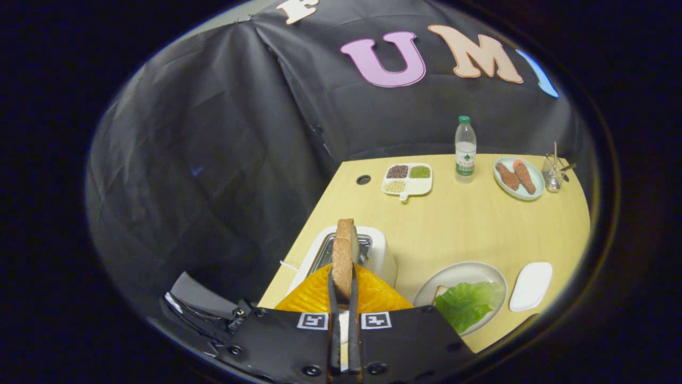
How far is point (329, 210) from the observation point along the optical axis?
586 mm

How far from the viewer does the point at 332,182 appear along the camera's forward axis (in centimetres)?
72.6

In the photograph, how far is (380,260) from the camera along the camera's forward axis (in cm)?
21.5

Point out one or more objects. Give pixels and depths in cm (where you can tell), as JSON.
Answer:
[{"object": "yellow table", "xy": [469, 224], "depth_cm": 35.6}, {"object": "round white plate", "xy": [463, 273], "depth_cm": 26.5}, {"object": "small white tray", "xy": [530, 285]}, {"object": "green lettuce leaf", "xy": [469, 304], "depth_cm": 19.9}, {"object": "white toaster", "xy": [381, 256], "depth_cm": 21.9}, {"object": "water bottle", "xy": [465, 149]}]

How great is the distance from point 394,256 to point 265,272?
676mm

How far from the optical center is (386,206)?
0.51 meters

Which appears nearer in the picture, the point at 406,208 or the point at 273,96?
the point at 406,208

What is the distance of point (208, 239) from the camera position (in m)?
0.51

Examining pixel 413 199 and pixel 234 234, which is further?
pixel 234 234

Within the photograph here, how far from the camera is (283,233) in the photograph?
0.79 metres

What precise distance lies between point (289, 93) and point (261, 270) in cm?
95.6

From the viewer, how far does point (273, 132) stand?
2.083 ft

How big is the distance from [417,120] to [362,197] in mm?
480

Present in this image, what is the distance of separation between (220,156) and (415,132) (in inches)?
32.32

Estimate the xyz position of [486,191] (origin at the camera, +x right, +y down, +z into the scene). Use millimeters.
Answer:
(426, -27, 401)

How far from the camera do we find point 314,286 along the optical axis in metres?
0.10

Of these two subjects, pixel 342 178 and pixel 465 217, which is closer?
pixel 465 217

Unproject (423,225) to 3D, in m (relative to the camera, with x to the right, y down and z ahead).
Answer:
(0.199, 0.078, 0.411)
